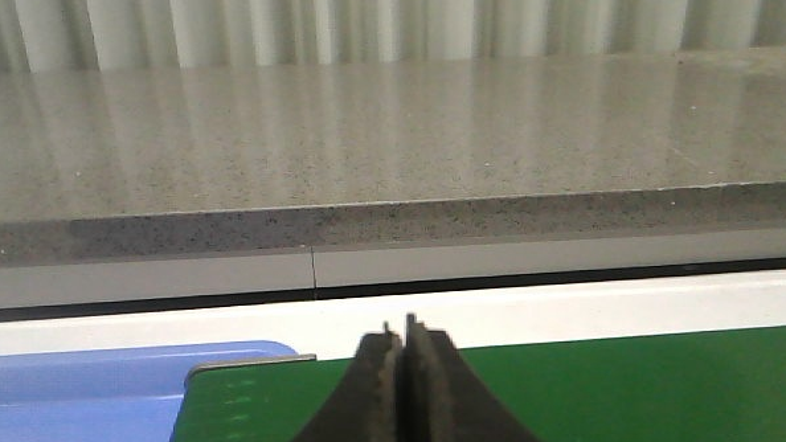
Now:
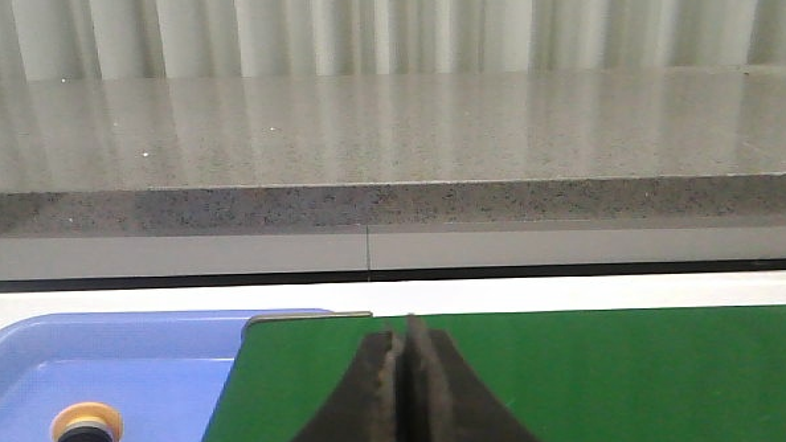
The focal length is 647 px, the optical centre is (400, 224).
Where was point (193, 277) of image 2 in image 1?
[136, 301]
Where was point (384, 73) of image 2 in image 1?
[326, 62]
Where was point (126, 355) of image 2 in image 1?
[68, 397]
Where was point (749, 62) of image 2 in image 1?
[683, 47]
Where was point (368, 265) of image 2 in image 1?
[314, 282]
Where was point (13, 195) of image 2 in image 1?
out of view
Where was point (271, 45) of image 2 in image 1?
[209, 35]
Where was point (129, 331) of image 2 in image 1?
[70, 373]
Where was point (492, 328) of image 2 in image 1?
hidden
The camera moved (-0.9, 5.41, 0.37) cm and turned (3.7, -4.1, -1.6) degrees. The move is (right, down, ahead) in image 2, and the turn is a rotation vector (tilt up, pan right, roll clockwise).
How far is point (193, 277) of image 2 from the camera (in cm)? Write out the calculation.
In image 1: (136, 301)
Lens distortion: small
Corrected for the turn = (136, 301) rotated by (-3.7, 4.1, 1.6) degrees = (184, 335)
Shift in y = 335 - 277 = 58 px
Pixels from centre = 335 - 224 = 111 px
Depth = (focal length * move down - pixels from centre * move ahead) / shift = (647 * 5.41 - 111 * 0.37) / 58 = (3500.27 - 41.07) / 58 = 3459.2 / 58 = 59.6 cm
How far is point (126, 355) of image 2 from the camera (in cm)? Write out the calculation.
In image 1: (68, 397)
Lens distortion: small
Corrected for the turn = (68, 397) rotated by (-3.7, 4.1, 1.6) degrees = (114, 427)
Shift in y = 427 - 355 = 72 px
Pixels from centre = 427 - 224 = 203 px
Depth = (focal length * move down - pixels from centre * move ahead) / shift = (647 * 5.41 - 203 * 0.37) / 72 = (3500.27 - 75.11) / 72 = 3425.16 / 72 = 47.6 cm
